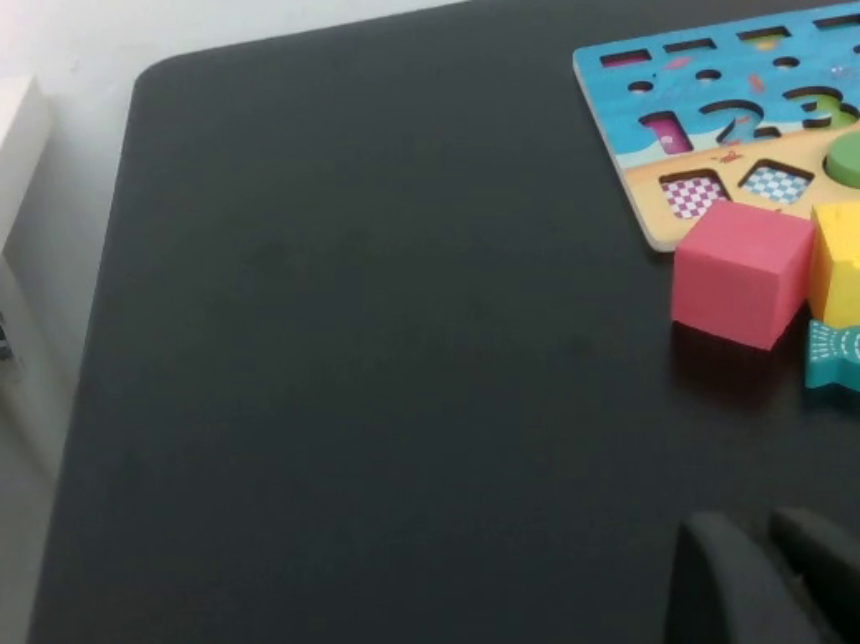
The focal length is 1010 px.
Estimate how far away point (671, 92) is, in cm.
52.3
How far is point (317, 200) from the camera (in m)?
0.501
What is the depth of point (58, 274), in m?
0.764
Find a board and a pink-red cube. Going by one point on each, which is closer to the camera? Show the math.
Board: at (732, 110), depth ≈ 50.4 cm
Pink-red cube: at (744, 261), depth ≈ 36.6 cm
Compare the depths: 36.6 < 50.4
Answer: pink-red cube
